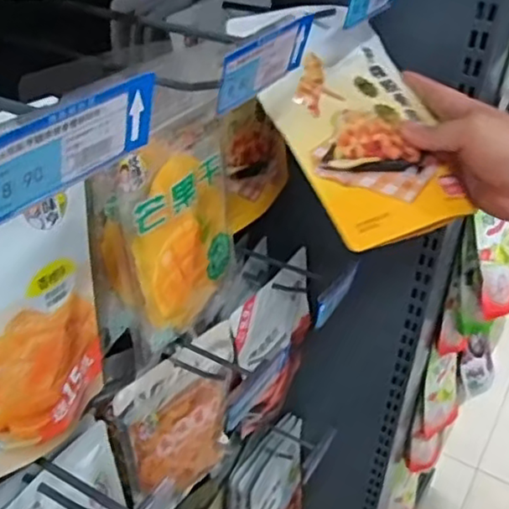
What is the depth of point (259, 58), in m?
0.394
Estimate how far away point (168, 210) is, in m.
0.480
